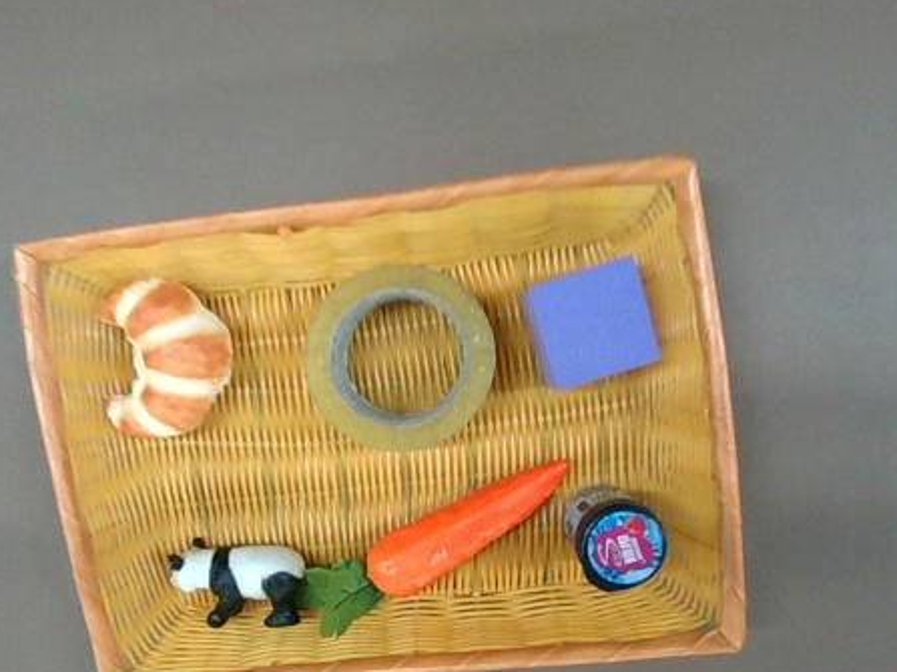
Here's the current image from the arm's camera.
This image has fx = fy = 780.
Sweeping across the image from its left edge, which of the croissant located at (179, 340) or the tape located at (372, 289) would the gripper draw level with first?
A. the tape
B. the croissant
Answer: B. the croissant
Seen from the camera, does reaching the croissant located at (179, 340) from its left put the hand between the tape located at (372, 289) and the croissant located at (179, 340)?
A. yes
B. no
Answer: B. no
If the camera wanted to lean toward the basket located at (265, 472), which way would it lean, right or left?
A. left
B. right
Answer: A. left
